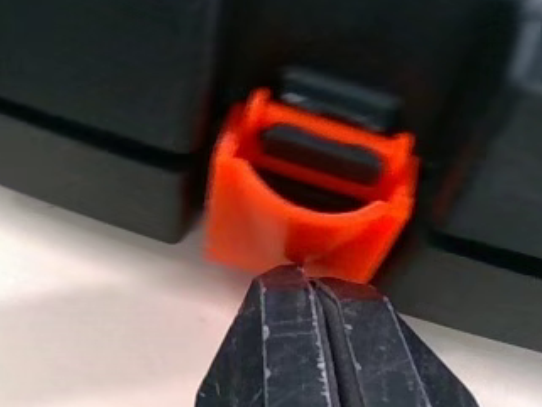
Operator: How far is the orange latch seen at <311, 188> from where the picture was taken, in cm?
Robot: around 9.3 cm
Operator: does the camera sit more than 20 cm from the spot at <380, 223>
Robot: no
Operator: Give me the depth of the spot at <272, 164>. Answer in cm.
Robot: around 9.2 cm
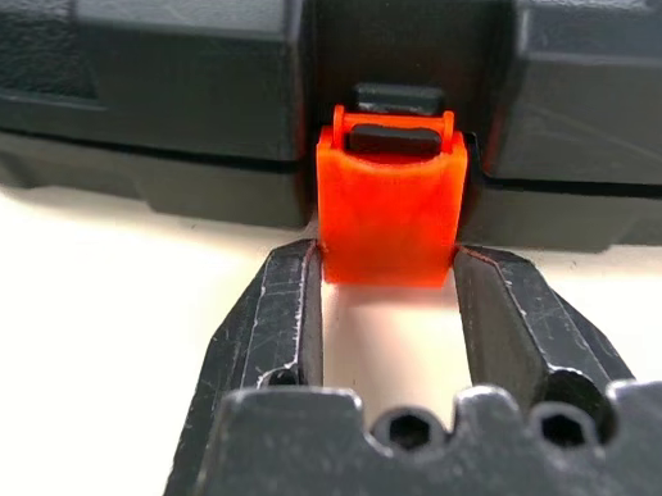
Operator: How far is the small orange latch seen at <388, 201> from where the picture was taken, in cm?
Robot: around 9.3 cm
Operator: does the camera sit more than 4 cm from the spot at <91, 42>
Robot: yes
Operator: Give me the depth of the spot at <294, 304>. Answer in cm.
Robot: around 7.5 cm
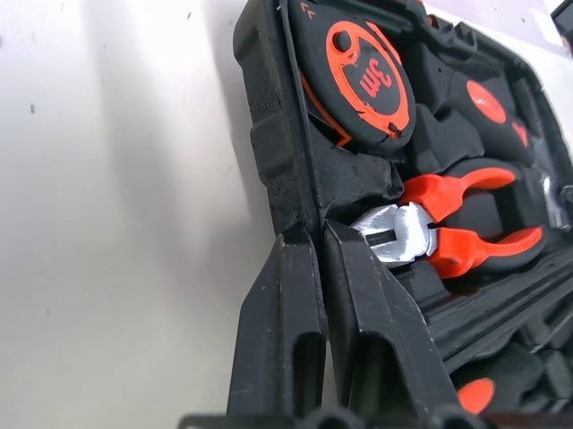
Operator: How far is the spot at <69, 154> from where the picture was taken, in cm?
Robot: around 9.9 cm
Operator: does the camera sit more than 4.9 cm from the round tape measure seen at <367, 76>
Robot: yes
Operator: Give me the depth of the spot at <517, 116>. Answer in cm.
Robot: around 22.5 cm
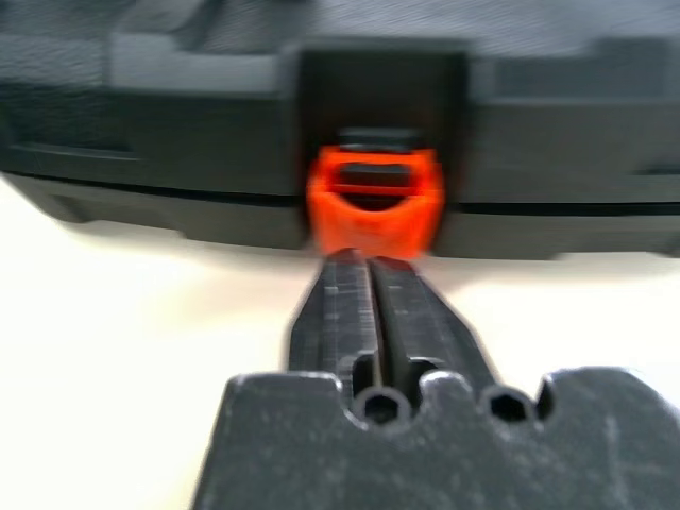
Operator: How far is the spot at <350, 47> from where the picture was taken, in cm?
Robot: around 8.0 cm
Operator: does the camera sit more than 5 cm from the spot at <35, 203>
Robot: yes
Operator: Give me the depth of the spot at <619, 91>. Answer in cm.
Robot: around 7.5 cm
